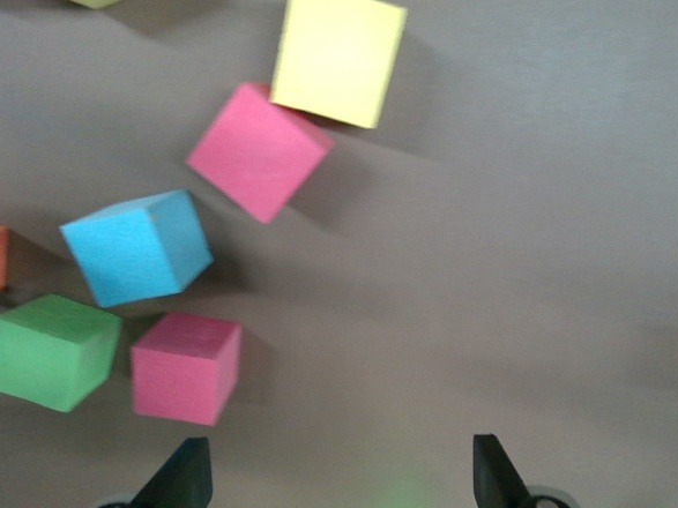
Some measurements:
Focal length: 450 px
Input: Someone who gets it wrong says the crimson block @ [186, 358] is on which side of the gripper in the camera view, left or right?
Output: Right
Input: Would a leftward swipe starting at the crimson block @ [186, 358], as seen by the camera, head toward the green block @ [58, 341]?
Output: Yes
Input: Does the left side of the frame lie nearer to the green block @ [58, 341] than the right side does?
Output: Yes
